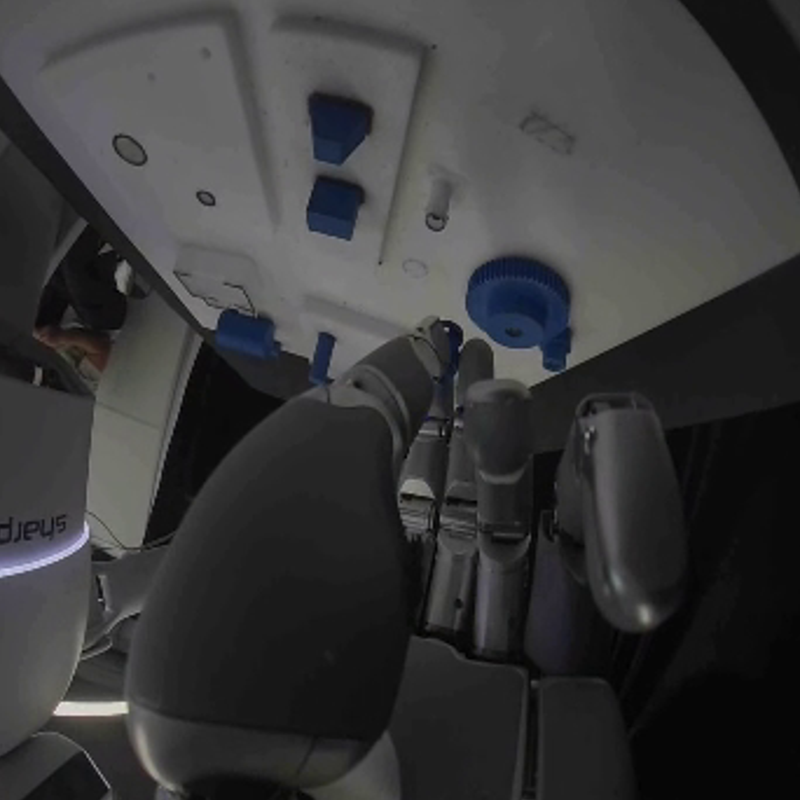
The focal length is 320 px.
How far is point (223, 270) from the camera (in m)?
0.219
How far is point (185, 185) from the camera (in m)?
0.146
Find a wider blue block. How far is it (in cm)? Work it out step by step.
Location: (333, 204)
Edge pixels: (326, 233), (340, 181)
Apparent size = √((340 - 326)² + (233 - 181)²) = 54 px
Actual size ≈ 2.2 cm
Distance from the camera = focal length × actual size / apparent size = 320 × 2.2 / 54 = 13.0 cm
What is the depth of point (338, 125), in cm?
9.0
